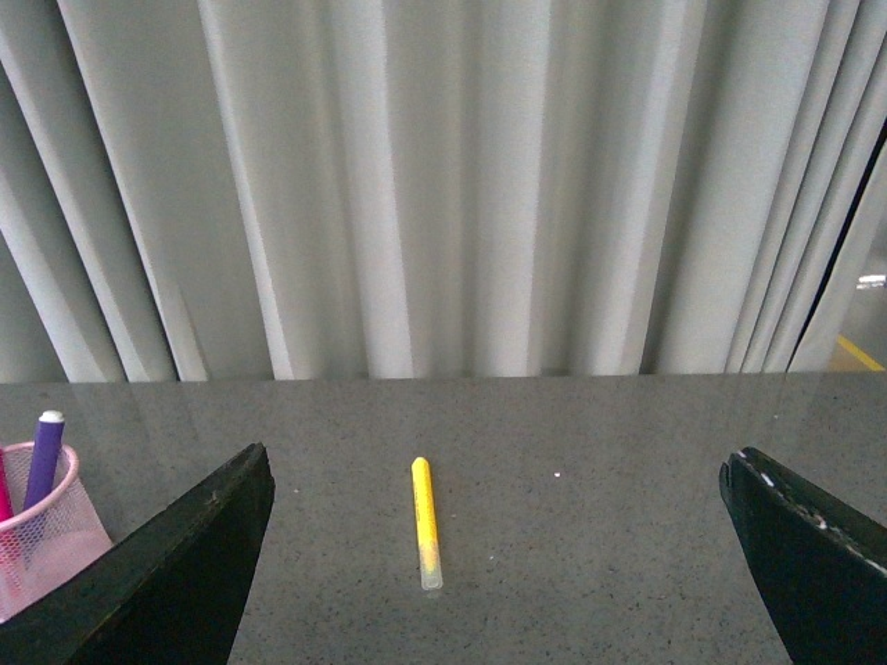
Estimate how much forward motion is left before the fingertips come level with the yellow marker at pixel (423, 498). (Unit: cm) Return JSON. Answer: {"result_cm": 26.5}
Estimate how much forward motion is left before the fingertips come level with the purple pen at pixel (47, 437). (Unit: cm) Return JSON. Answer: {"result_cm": 22.1}
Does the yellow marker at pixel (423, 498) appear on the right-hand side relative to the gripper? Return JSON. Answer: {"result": false}
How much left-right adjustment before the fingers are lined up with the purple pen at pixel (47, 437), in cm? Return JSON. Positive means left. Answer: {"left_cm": 28.8}
